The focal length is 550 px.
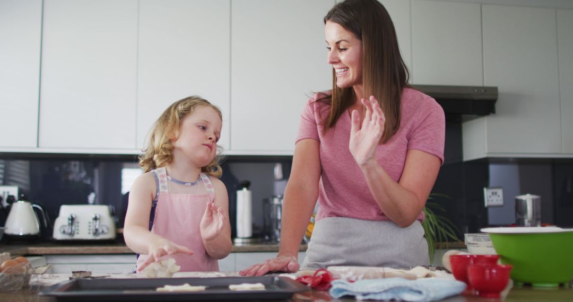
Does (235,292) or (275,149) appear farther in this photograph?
(275,149)

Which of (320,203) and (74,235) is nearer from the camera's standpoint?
(320,203)

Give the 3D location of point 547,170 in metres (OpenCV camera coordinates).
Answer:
(1.69, 0.13, 3.53)

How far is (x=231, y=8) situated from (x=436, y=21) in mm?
1193

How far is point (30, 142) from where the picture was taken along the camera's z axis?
111 inches

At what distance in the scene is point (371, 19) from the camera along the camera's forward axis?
55.9 inches

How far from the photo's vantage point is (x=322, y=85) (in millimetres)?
3053

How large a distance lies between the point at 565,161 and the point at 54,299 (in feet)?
11.1

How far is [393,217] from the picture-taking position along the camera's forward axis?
1256 millimetres

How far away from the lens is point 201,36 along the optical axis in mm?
2977

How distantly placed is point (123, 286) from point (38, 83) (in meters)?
2.35

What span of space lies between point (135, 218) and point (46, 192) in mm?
2007

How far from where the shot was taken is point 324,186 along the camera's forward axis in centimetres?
143

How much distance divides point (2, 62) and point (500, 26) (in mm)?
2780

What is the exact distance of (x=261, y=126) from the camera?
2.97m

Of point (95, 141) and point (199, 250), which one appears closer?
point (199, 250)

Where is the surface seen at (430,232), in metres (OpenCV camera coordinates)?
(0.71, 0.40, 2.68)

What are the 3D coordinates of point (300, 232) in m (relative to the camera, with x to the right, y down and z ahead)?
(0.03, 0.20, 1.34)

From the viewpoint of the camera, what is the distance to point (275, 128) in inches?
117

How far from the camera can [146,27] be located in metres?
2.94

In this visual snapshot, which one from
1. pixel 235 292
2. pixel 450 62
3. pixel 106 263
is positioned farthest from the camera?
pixel 450 62

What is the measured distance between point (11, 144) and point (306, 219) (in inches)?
80.3

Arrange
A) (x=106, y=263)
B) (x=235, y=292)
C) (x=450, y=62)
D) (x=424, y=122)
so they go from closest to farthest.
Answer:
(x=235, y=292) → (x=424, y=122) → (x=106, y=263) → (x=450, y=62)
